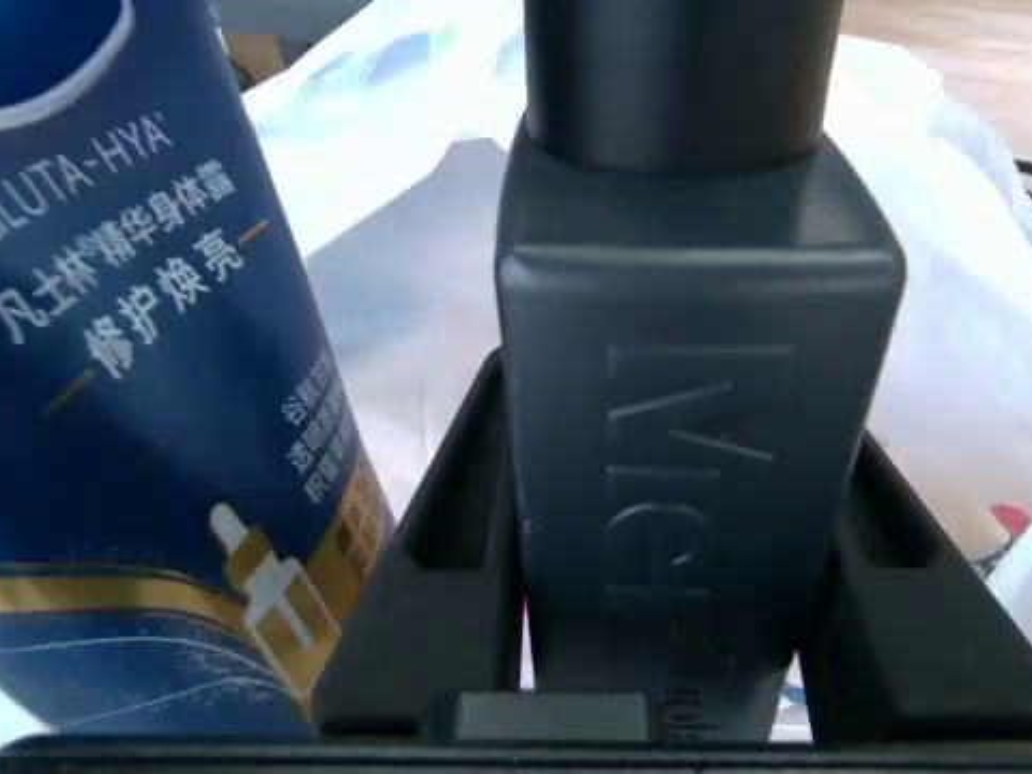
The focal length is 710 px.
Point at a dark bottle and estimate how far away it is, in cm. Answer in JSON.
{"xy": [701, 265], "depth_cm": 5.6}
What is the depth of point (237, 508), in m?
0.102
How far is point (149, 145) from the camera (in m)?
0.086
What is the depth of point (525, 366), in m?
0.061
